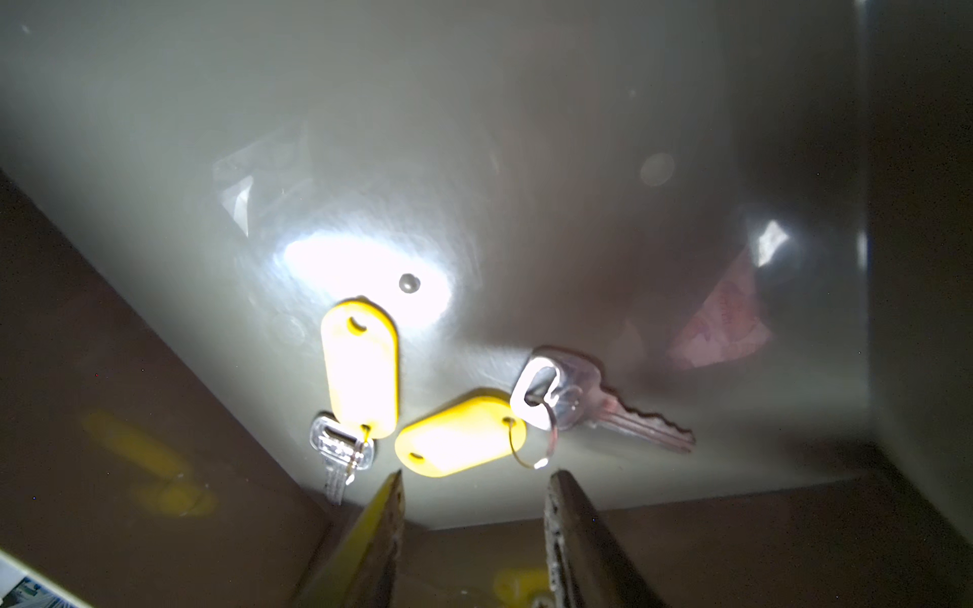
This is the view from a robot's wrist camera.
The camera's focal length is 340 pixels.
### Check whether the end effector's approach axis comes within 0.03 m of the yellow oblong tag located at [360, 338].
No.

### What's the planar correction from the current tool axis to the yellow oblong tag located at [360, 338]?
Left: 3.5 cm, then up: 3.4 cm.

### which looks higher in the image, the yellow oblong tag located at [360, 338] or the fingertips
The yellow oblong tag located at [360, 338].

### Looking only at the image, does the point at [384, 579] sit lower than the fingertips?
Yes.

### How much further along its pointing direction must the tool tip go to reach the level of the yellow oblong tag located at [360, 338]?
2.0 cm.

